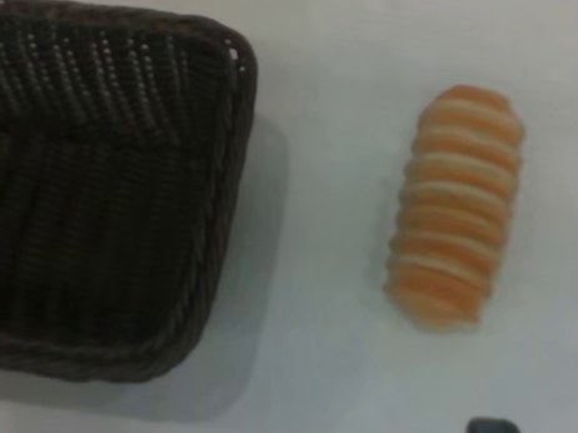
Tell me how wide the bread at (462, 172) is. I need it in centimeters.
6.1 centimeters
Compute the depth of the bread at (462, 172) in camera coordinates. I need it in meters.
0.419 meters
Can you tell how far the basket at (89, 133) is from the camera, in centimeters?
48.9 centimeters
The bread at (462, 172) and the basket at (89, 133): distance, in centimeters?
23.9 centimeters
